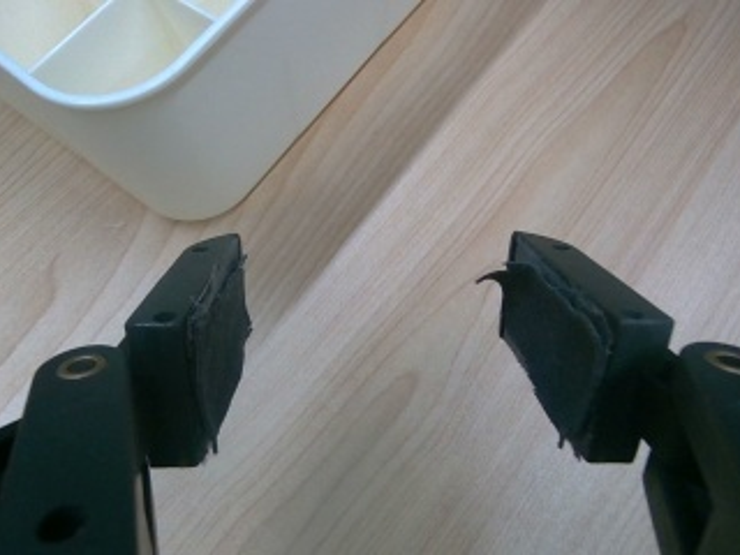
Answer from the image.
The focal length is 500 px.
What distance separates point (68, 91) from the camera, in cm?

16.4 centimeters

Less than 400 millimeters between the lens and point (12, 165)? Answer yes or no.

Yes

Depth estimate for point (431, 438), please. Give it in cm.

16.1 centimeters

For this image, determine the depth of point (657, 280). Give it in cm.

17.9 centimeters

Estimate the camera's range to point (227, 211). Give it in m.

0.189 meters

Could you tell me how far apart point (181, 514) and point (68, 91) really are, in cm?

14.5 centimeters

